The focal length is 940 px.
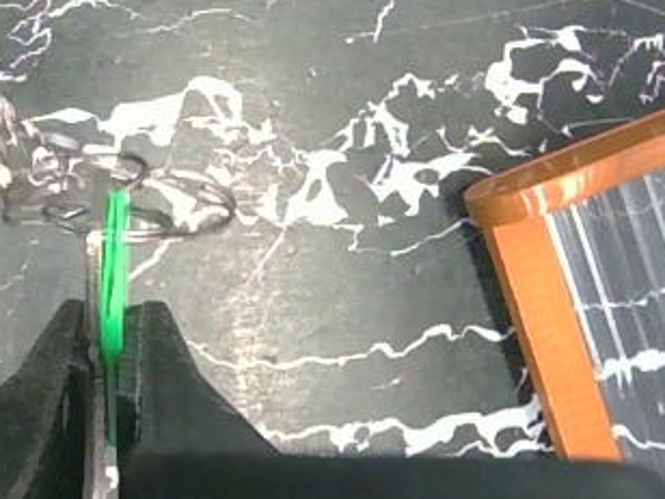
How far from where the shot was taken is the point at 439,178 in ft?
1.183

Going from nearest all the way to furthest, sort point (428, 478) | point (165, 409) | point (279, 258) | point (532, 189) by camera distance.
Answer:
point (428, 478) < point (165, 409) < point (532, 189) < point (279, 258)

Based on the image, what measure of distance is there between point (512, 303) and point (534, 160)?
2.20 inches

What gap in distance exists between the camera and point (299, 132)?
0.345 m

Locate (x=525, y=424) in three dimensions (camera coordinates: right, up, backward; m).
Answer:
(0.071, -0.067, -0.381)

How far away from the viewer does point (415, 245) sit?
0.361 metres

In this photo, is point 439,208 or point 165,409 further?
point 439,208

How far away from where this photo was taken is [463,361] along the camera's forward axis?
1.219ft

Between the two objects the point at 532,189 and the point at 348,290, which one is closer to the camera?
the point at 532,189

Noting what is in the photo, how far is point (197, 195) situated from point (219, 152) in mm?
18

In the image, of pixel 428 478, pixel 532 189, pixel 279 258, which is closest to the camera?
pixel 428 478

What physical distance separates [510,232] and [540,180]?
0.073ft

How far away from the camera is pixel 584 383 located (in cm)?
35.7

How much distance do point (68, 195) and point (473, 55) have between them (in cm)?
15.8

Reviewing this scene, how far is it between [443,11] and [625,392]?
162mm

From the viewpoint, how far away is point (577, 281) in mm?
379

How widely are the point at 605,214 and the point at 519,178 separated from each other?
0.161ft

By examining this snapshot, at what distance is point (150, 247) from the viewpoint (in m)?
0.336

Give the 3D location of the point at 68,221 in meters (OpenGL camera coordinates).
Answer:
(-0.095, 0.010, -0.328)

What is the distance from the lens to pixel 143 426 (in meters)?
0.091

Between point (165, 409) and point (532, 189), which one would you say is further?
point (532, 189)

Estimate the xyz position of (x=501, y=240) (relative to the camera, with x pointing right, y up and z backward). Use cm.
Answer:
(5.7, 0.3, -34.2)

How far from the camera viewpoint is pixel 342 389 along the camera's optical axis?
36.1 cm
